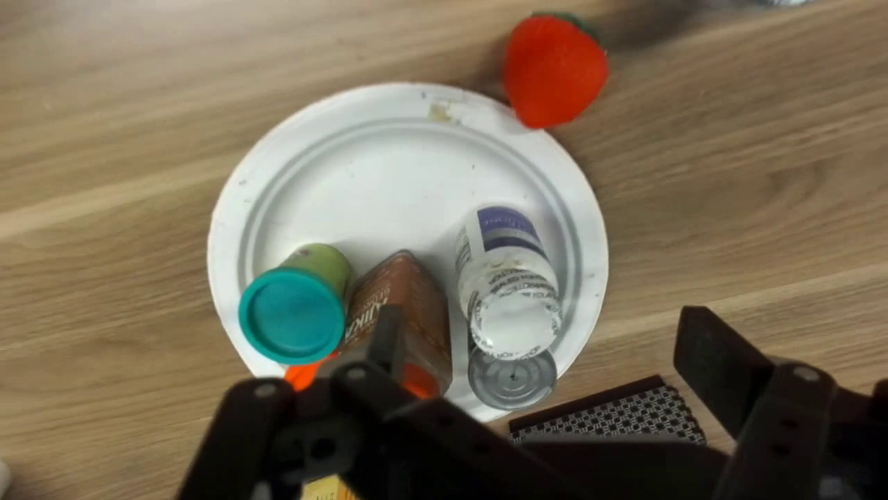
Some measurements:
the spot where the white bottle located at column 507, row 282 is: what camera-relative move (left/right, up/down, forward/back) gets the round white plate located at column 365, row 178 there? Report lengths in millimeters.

right by 69 millimetres / down by 52 millimetres / back by 56 millimetres

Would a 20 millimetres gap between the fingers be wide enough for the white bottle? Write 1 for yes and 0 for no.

0

